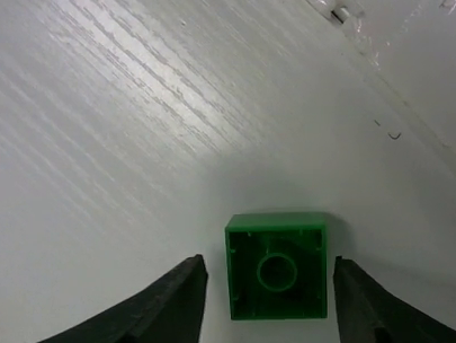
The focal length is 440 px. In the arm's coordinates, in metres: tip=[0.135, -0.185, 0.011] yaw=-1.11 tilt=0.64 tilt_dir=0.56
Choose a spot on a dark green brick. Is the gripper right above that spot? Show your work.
Dark green brick: pixel (276, 266)
Spot straight below the gripper: (269, 269)
Offset right in the image ≈ 0.003 m
Offset up in the image ≈ 0.002 m
Image right, in the arm's axes = (cos(yaw), sin(yaw)) = (cos(-1.11), sin(-1.11)) = (0.445, -0.896)
Image up, in the arm's axes = (-sin(yaw), cos(yaw)) = (0.896, 0.445)
Move = offset right × image right + offset up × image up = 0.003 × (0.445, -0.896) + 0.002 × (0.896, 0.445) = (0.003, -0.002) m
Goal = tip + move = (0.135, -0.185) + (0.003, -0.002) = (0.138, -0.187) m
Length of the move = √(0.003² + (-0.002)²) = 0.004 m
Lined up (within 0.02 m)? 0.004 < 0.02, so yes
